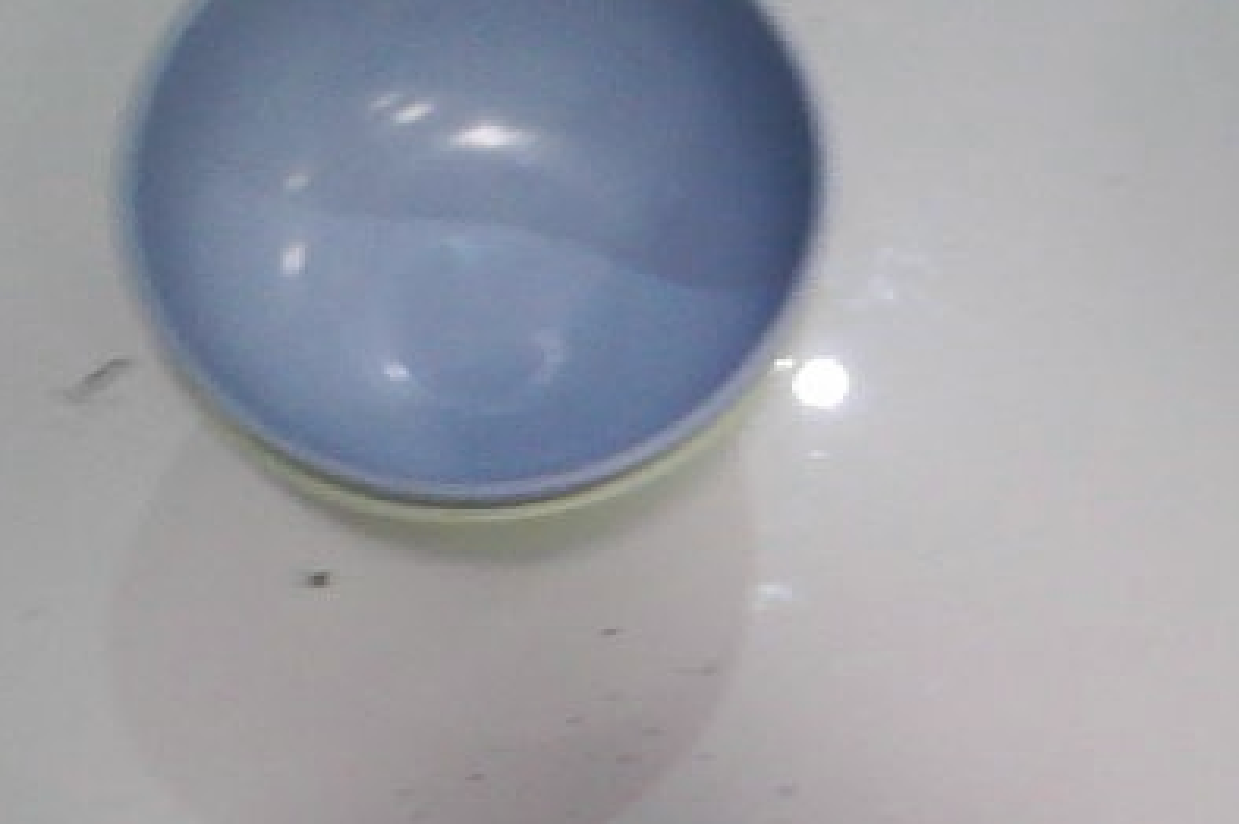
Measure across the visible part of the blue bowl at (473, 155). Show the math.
True size: about 13.2 cm
Edges: (127, 201), (816, 201)
Size in pixels = 816 - 127 = 689 px
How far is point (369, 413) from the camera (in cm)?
33.3
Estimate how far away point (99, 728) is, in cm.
32.4
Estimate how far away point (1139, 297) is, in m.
0.386
